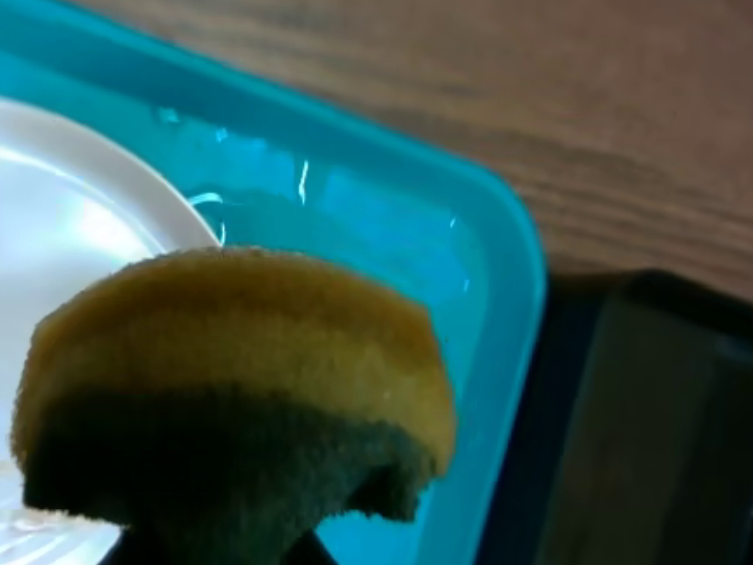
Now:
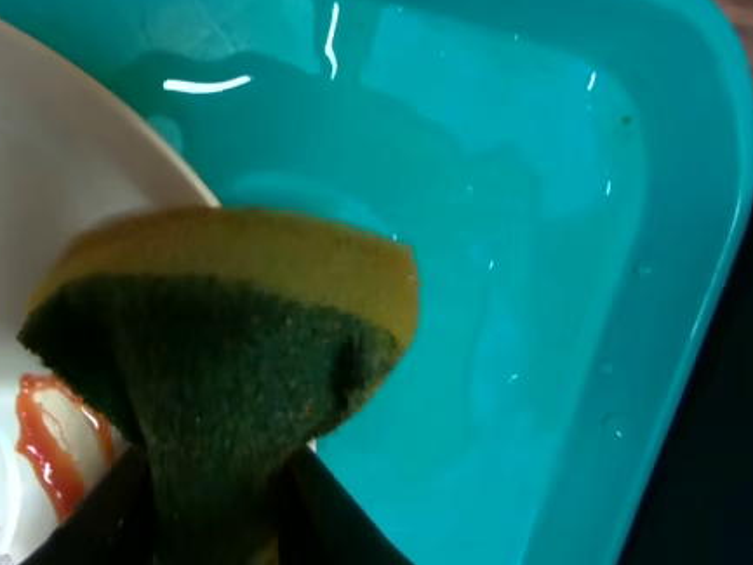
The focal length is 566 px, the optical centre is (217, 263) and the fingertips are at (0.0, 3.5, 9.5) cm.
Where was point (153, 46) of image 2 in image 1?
[207, 179]
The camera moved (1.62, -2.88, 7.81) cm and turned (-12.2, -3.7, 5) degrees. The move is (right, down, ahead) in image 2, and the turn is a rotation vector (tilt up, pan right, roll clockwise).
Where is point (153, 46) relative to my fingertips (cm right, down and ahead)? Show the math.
Same point in image 1: (207, 179)
Lens distortion: small
Without the rotation = (207, 179) rotated by (12.2, 3.7, -5) degrees = (231, 49)
Disparity in x = 231 - 153 = 78 px
Pixels from centre = 231 - 217 = 14 px
Depth = (focal length * move right - pixels from centre * move ahead) / disparity = (566 * 1.62 - 14 * 7.81) / 78 = (916.92 - 109.34) / 78 = 807.58 / 78 = 10.4 cm
Right of the camera = (x - centre x) * depth / focal length = (153 - 217) * 10.4 / 566 = -1.2 cm
Down from the camera = (y - centre y) * depth / focal length = (46 - 263) * 10.4 / 566 = -4.0 cm
From the fingertips = (right, down, depth) - fingertips = (-1.2, -4.0, 10.4) - (0.0, 3.5, 9.5) = (-1.2, -7.5, 0.9) cm
If I closed now, would that point be between the fingertips? no
